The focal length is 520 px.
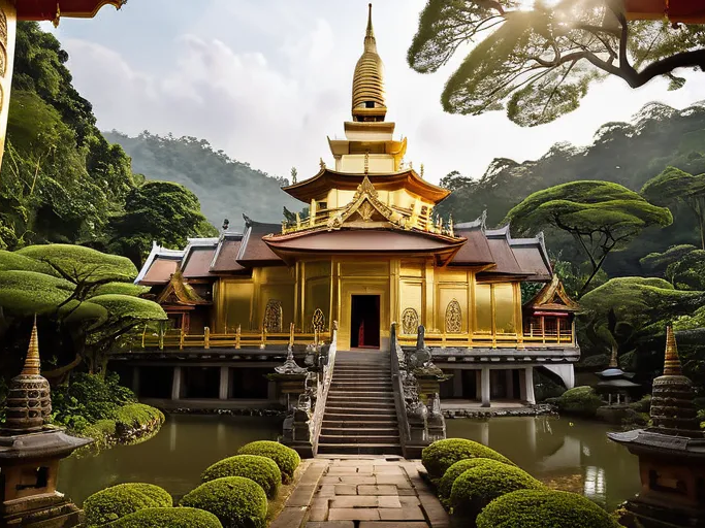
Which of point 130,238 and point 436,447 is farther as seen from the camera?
point 130,238

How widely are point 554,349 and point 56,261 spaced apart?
17274 millimetres

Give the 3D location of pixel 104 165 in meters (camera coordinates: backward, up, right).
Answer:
(-34.62, 6.56, -16.48)

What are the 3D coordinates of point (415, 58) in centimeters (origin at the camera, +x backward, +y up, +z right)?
(-672, 268, 82)

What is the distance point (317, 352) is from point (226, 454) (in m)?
3.42

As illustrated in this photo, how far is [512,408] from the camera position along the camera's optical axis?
761 inches

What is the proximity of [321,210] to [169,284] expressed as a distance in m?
7.44

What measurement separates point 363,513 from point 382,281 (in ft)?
43.7

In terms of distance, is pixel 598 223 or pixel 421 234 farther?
pixel 598 223

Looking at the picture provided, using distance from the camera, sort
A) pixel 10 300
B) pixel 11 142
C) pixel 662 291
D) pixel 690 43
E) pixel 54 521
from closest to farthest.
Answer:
pixel 54 521
pixel 690 43
pixel 10 300
pixel 11 142
pixel 662 291

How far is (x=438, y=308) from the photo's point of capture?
21125mm

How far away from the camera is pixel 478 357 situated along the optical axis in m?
18.7

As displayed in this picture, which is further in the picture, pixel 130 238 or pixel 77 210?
pixel 130 238

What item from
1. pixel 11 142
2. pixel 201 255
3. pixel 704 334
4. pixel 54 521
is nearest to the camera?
pixel 54 521

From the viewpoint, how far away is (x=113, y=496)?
16.2 feet

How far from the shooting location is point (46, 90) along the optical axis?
26.8 meters

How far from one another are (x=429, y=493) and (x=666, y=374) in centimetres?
357

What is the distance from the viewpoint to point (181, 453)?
13.0 meters

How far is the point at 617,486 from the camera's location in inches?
403

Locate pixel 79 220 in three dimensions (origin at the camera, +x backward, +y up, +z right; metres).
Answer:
(-27.66, 2.33, -14.48)

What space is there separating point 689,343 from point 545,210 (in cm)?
1517

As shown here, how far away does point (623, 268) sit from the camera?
40028 mm

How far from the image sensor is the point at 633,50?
6.74 m
